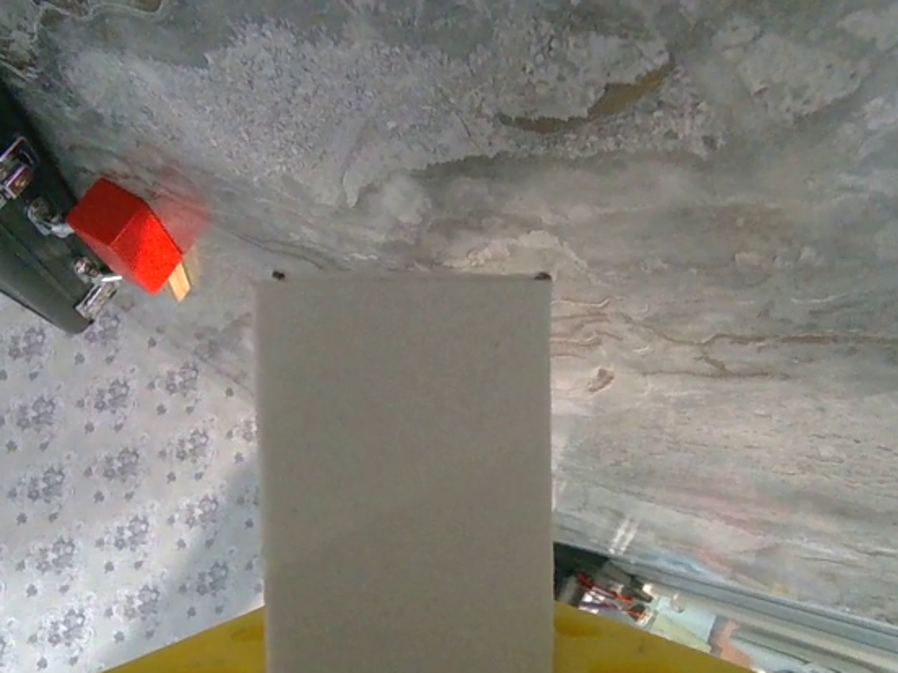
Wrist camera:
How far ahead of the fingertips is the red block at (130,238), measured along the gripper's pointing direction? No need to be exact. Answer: Close to 26 centimeters.
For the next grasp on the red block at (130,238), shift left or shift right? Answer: Left for the red block at (130,238).
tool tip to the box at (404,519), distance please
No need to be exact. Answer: 4 centimeters away.
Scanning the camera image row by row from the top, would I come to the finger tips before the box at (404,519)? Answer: No.
